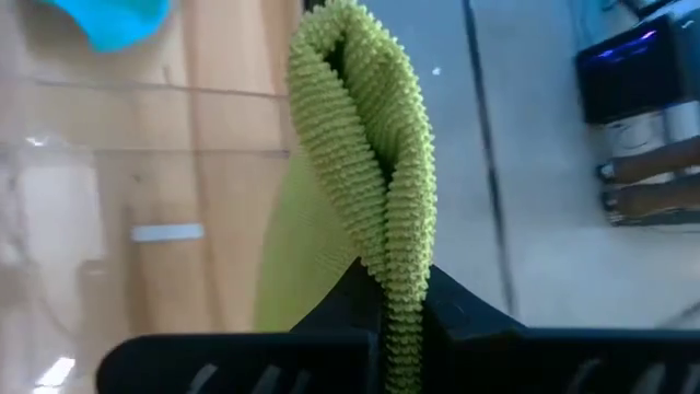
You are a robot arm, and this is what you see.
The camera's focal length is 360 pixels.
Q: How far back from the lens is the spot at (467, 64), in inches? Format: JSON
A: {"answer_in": 64.1}
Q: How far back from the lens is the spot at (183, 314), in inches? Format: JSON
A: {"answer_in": 9.0}
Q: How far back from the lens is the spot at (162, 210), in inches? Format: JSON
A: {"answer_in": 9.0}
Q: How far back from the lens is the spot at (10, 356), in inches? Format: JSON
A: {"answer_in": 7.3}
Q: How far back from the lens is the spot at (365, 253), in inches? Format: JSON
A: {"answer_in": 3.3}
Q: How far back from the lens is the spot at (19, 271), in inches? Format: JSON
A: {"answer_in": 7.5}
